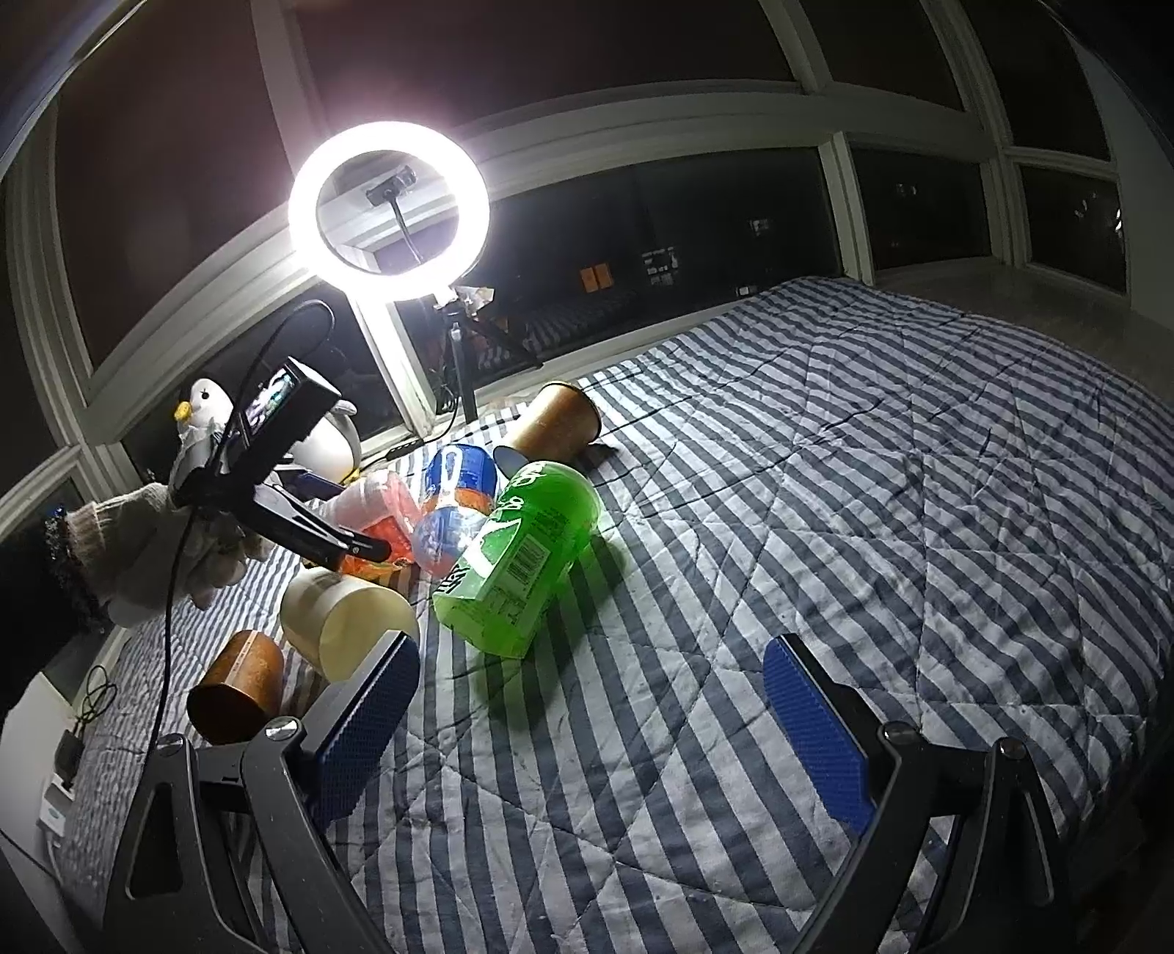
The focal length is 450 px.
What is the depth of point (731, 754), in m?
0.166
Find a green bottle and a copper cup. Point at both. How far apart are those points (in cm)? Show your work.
Green bottle: at (495, 597), depth ≈ 22.7 cm
Copper cup: at (560, 422), depth ≈ 39.2 cm
Gap across the image ≈ 12.3 cm
Depth gap = 39.2 − 22.7 = 16.5 cm
Distance = √(gap across the image² + depth gap²) = √(12.3² + 16.5²) = 20.6 cm
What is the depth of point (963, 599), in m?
0.174
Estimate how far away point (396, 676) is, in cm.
9.3
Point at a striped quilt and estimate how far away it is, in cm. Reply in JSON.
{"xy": [931, 492], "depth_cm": 24.1}
